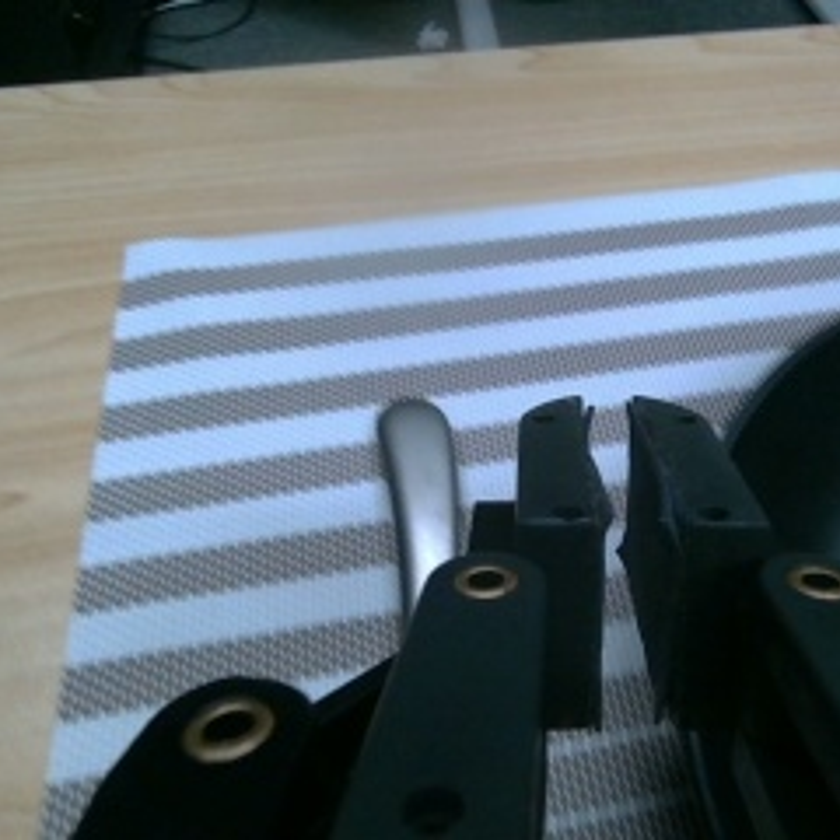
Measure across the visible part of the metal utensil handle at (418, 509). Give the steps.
Physical size ≈ 1.4 cm
Opposite edges: (392, 513), (455, 504)
Size in pixels = sqrt((455 - 392)^2 + (513 - 504)^2) = 64 px
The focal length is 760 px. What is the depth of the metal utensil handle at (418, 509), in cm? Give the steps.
Distance = focal length * physical size / size in pixels = 760 * 1.4 / 64 = 16.6 cm
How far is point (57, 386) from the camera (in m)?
0.196
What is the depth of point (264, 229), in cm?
23.2
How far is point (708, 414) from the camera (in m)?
0.197
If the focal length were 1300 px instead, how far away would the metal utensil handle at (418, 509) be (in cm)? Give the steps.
Distance = focal length * physical size / size in pixels = 1300 * 1.4 / 64 = 28.4 cm
